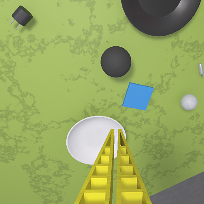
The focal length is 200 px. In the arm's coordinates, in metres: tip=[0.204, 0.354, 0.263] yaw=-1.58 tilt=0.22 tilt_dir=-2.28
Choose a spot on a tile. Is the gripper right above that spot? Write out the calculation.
Tile: pixel (137, 96)
Where the gripper would land: (93, 48)
Error right in the image ~ 0.104 m
Error up in the image ~ -0.122 m
Image right, in the arm's axes = (cos(yaw), sin(yaw)) = (cos(-1.58), sin(-1.58)) = (-0.009, -1.000)
Image up, in the arm's axes = (-sin(yaw), cos(yaw)) = (1.000, -0.009)
Move = error right * image right + error up * image up = 0.104 * (-0.009, -1.000) + (-0.122) * (1.000, -0.009) = (-0.123, -0.103) m
New position = tip + move = (0.204, 0.354) + (-0.123, -0.103) = (0.081, 0.251) m
Distance to move = sqrt((-0.123)**2 + (-0.103)**2) = 0.160 m
Lined up (within 0.02 m)? 0.160 >= 0.02, so no
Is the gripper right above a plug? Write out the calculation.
Plug: pixel (21, 16)
Where the gripper would land: (93, 48)
Error right in the image ~ -0.128 m
Error up in the image ~ 0.071 m
Image right, in the arm's axes = (cos(yaw), sin(yaw)) = (cos(-1.58), sin(-1.58)) = (-0.009, -1.000)
Image up, in the arm's axes = (-sin(yaw), cos(yaw)) = (1.000, -0.009)
Move = error right * image right + error up * image up = -0.128 * (-0.009, -1.000) + 0.071 * (1.000, -0.009) = (0.072, 0.127) m
New position = tip + move = (0.204, 0.354) + (0.072, 0.127) = (0.276, 0.481) m
Distance to move = sqrt(0.072**2 + 0.127**2) = 0.146 m
Lined up (within 0.02 m)? 0.146 >= 0.02, so no
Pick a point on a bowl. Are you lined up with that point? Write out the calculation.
Bowl: pixel (91, 137)
Where the gripper would land: (93, 48)
Error right in the image ~ -0.021 m
Error up in the image ~ -0.236 m
Image right, in the arm's axes = (cos(yaw), sin(yaw)) = (cos(-1.58), sin(-1.58)) = (-0.009, -1.000)
Image up, in the arm's axes = (-sin(yaw), cos(yaw)) = (1.000, -0.009)
Move = error right * image right + error up * image up = -0.021 * (-0.009, -1.000) + (-0.236) * (1.000, -0.009) = (-0.236, 0.023) m
New position = tip + move = (0.204, 0.354) + (-0.236, 0.023) = (-0.032, 0.377) m
Distance to move = sqrt((-0.236)**2 + 0.023**2) = 0.237 m
Lined up (within 0.02 m)? 0.237 >= 0.02, so no
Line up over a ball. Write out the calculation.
Ball: pixel (115, 61)
Where the gripper would land: (93, 48)
Error right in the image ~ 0.041 m
Error up in the image ~ -0.015 m
Image right, in the arm's axes = (cos(yaw), sin(yaw)) = (cos(-1.58), sin(-1.58)) = (-0.009, -1.000)
Image up, in the arm's axes = (-sin(yaw), cos(yaw)) = (1.000, -0.009)
Move = error right * image right + error up * image up = 0.041 * (-0.009, -1.000) + (-0.015) * (1.000, -0.009) = (-0.015, -0.041) m
New position = tip + move = (0.204, 0.354) + (-0.015, -0.041) = (0.189, 0.313) m
Distance to move = sqrt((-0.015)**2 + (-0.041)**2) = 0.044 m
Lined up to begin with (within 0.02 m)? 0.044 >= 0.02, so no
